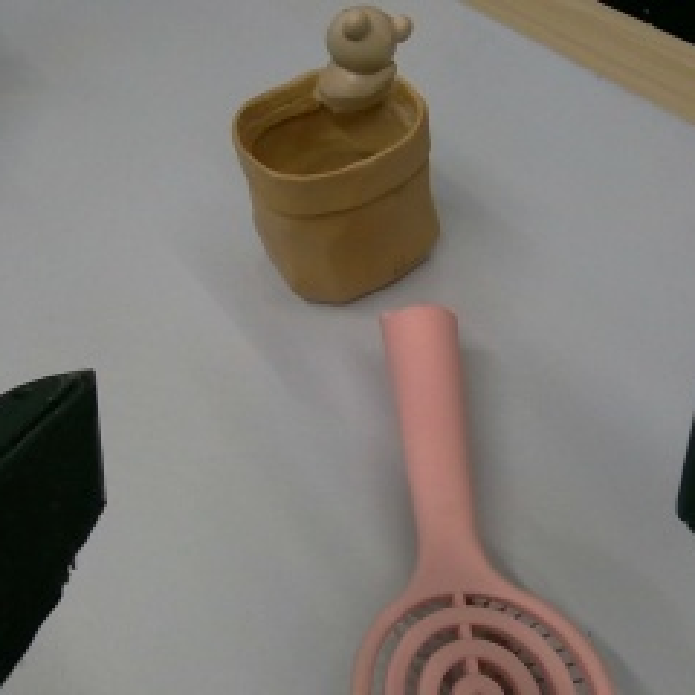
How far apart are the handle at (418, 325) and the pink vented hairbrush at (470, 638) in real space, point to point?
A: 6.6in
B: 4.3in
B: 4.3in
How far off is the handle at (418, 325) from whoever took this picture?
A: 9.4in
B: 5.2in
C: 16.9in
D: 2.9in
A: 9.4in
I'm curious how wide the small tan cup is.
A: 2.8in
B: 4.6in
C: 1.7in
A: 2.8in
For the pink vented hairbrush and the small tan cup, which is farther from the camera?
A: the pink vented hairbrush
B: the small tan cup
B: the small tan cup
